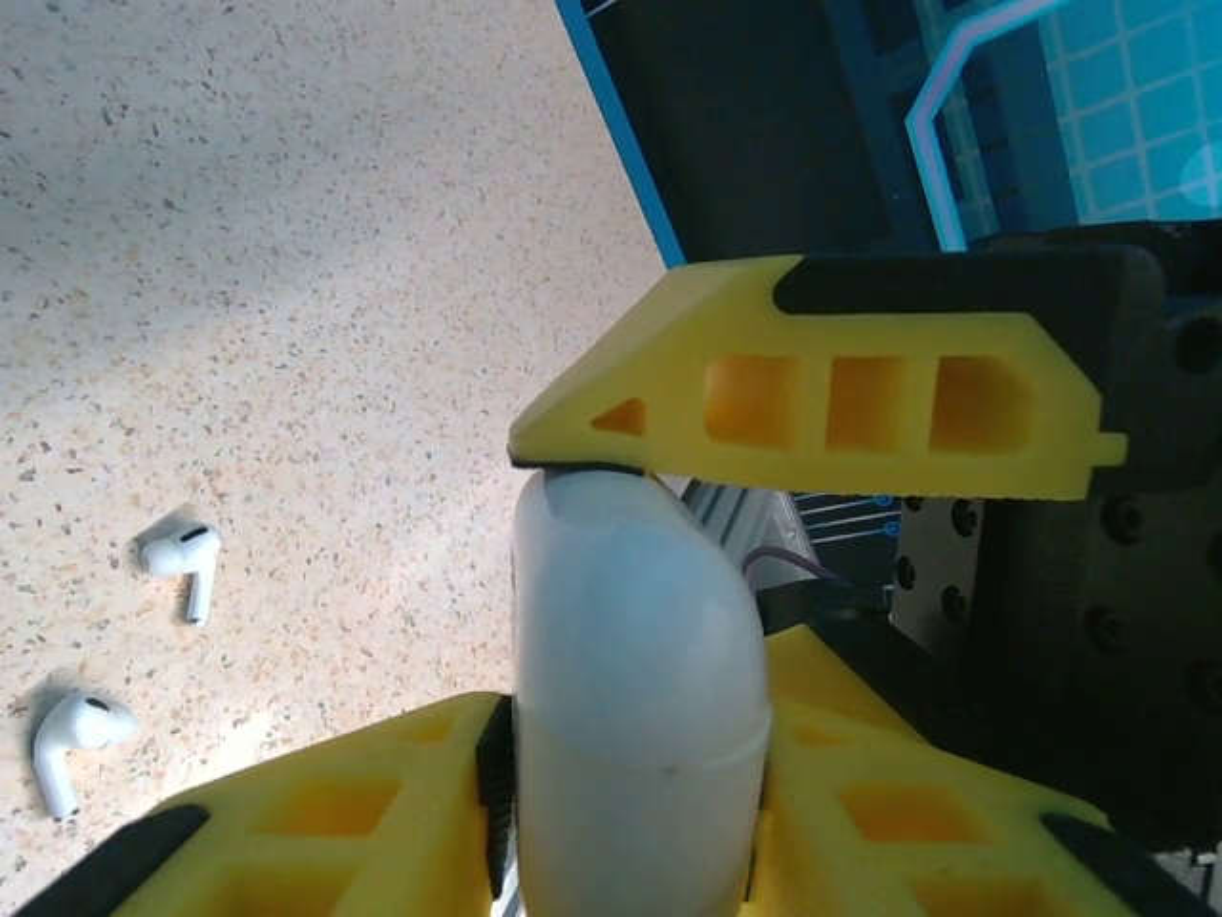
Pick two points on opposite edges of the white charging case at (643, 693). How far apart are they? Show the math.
Actual size ~ 2.2 cm
Edge pixels: (514, 693), (768, 693)
Size in the image = 768 - 514 = 254 px
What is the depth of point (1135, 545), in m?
0.096
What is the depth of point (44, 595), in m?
0.212
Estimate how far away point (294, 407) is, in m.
0.294
